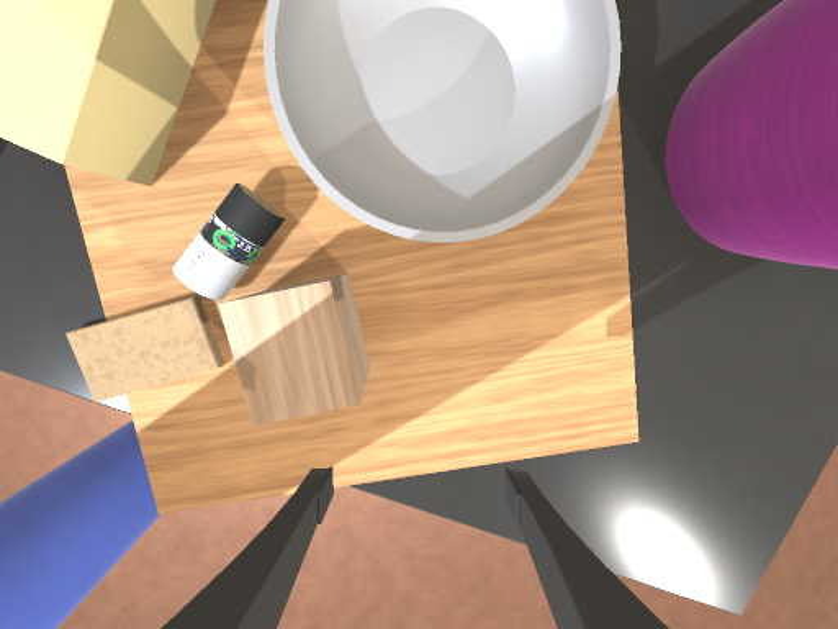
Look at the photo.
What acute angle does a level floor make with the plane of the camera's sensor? 9°.
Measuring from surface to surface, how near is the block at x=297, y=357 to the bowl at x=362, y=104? 0.03 metres.
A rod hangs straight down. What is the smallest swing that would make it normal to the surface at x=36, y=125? 0°.
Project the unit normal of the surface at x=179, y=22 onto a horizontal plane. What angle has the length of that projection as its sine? 90°.
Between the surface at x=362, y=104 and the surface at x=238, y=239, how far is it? 0.09 metres.
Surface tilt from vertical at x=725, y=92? 5°.
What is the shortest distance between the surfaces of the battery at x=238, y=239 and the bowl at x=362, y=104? 0.03 metres.
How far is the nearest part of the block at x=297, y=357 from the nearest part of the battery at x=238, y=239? 0.01 metres.
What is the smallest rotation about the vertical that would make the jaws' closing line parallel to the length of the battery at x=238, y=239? 51°.
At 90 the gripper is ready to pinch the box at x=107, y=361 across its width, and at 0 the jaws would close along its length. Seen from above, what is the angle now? 16°.
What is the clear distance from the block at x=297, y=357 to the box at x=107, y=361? 0.03 metres.
